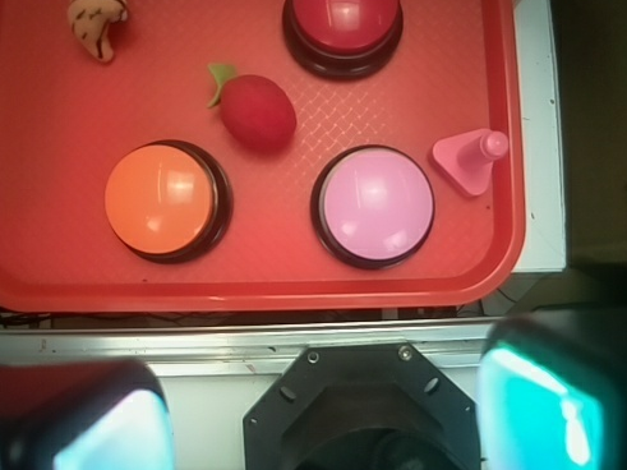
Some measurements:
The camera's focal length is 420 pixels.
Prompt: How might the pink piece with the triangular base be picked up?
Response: It could be grasped by the peg that rises from its base.

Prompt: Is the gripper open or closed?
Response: It appears open.

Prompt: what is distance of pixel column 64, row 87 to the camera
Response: Approx. 31.1 cm.

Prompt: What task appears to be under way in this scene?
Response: The robot seems to be positioned over a tray to press a button or pick up one of the small objects, although the exact task is not certain.

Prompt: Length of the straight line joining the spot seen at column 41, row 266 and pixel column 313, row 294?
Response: Approx. 20.1 cm.

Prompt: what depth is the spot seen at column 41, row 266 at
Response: Approx. 30.5 cm.

